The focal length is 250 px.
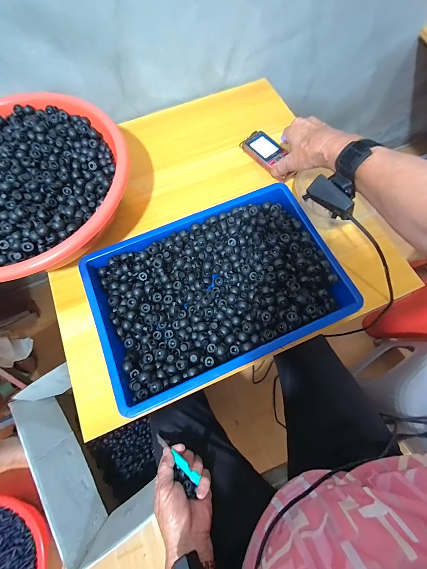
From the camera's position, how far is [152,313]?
0.392 metres

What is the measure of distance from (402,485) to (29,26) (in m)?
0.800

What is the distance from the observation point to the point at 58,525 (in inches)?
20.29

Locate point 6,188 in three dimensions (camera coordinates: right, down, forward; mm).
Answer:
(-330, -153, 394)

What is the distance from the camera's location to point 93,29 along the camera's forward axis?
1.398 feet

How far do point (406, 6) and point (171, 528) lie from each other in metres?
1.219

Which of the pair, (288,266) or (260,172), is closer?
(288,266)

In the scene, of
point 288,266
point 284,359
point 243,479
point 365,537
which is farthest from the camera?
point 284,359

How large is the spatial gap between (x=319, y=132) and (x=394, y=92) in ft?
2.670

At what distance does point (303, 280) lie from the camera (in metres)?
0.381

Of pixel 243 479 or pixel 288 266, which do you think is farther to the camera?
pixel 243 479

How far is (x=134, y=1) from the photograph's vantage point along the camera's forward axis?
1.369 feet

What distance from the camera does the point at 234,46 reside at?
1.746 feet

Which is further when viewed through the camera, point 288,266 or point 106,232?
point 106,232

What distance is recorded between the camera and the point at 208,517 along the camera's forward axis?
14.07 inches

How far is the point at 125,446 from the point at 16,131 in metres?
0.822

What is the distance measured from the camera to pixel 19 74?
431 millimetres

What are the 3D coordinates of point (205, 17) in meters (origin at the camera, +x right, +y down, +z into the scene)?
(-0.016, -0.516, 0.477)

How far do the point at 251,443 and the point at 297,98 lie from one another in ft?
3.451

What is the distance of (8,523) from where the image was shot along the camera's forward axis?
694mm

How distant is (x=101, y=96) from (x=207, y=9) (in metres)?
0.262

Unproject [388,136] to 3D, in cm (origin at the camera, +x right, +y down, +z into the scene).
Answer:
(76.8, -65.1, 108.5)

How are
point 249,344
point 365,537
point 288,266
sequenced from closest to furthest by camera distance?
point 365,537 → point 249,344 → point 288,266
